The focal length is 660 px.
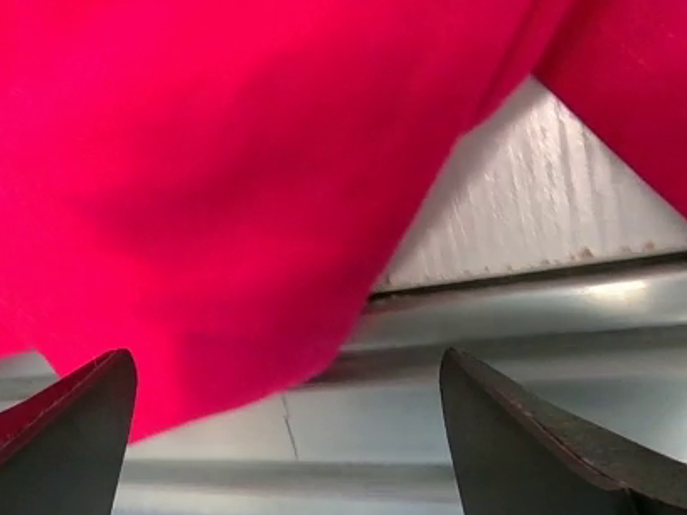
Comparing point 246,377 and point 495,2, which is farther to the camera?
point 246,377

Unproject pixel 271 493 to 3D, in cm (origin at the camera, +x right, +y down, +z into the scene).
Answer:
(-2.0, 6.6, 18.1)

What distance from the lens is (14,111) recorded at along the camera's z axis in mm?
156

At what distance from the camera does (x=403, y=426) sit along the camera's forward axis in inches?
6.39

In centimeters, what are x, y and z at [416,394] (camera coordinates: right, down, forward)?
(1.8, 3.3, 16.0)

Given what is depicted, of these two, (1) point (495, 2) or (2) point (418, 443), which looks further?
(2) point (418, 443)

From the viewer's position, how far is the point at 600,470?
82mm

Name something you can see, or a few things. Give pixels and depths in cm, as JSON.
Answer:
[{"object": "metal rail", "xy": [659, 381], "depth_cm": 13.8}]

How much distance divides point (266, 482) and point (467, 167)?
0.101m

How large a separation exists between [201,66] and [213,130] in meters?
0.014

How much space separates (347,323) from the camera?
159 mm

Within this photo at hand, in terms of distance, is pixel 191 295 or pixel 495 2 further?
pixel 191 295

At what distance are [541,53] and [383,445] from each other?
0.317 ft

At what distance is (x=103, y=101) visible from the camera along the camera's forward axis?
149 millimetres

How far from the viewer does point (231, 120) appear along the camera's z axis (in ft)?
0.473

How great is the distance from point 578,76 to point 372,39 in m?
0.041

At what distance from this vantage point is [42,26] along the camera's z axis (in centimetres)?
14.7

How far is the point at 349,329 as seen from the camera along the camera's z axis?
16.0cm
